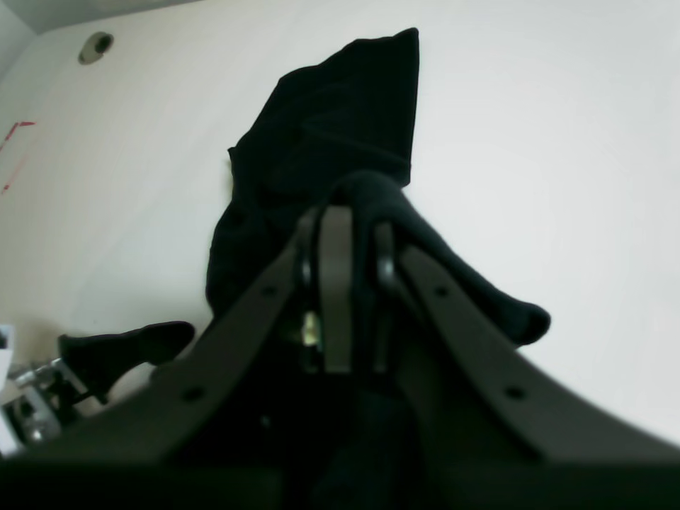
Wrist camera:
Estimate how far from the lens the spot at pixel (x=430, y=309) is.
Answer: Around 0.077 metres.
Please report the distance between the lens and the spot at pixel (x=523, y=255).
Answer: It's about 0.285 metres away.
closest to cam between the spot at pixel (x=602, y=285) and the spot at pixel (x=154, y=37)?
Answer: Looks like the spot at pixel (x=602, y=285).
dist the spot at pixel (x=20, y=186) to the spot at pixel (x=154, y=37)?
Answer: ~0.292 metres
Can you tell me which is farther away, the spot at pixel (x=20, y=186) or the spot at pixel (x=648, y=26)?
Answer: The spot at pixel (x=20, y=186) is more distant.
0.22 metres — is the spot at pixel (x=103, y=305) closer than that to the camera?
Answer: no
